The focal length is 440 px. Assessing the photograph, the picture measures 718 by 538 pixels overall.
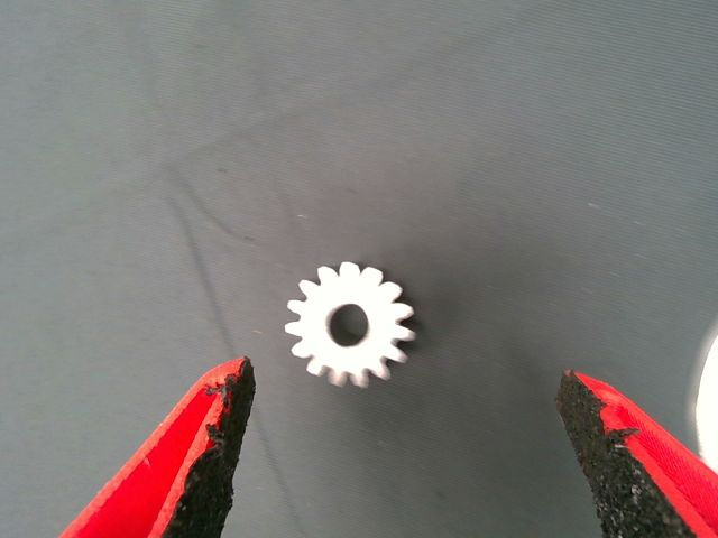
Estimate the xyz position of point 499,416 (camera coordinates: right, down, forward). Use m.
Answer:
(0.049, 0.053, 0.161)

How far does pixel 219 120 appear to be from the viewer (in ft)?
0.552

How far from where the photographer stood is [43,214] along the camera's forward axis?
0.178 metres

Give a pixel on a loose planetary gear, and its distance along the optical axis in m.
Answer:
(349,324), 0.156 m

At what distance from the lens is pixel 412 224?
0.162 metres

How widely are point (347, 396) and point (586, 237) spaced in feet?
0.346

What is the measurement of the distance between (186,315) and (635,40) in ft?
0.632

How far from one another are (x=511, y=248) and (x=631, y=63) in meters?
0.075

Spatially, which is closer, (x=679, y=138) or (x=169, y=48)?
(x=679, y=138)

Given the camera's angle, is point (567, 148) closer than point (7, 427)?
Yes

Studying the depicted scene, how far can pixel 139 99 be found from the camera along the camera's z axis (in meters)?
0.172

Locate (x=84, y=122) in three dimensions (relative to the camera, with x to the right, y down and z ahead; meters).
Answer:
(-0.114, -0.061, 0.175)

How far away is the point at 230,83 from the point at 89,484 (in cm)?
17.4

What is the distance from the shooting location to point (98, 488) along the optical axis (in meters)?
0.180

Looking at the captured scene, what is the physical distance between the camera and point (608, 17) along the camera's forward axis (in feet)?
0.490

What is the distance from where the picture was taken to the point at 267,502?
0.172 metres

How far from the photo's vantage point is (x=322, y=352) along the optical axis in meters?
0.144
